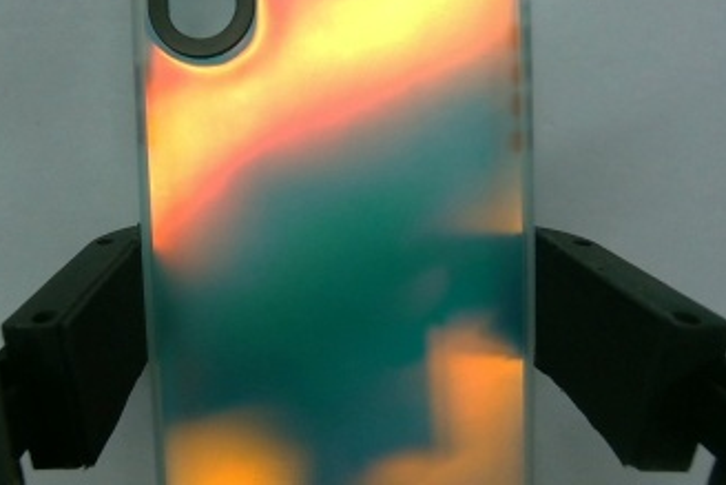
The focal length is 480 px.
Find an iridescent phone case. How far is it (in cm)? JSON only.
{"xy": [337, 229], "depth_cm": 7.8}
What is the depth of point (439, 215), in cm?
7.7
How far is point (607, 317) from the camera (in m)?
0.074
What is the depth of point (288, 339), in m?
0.076
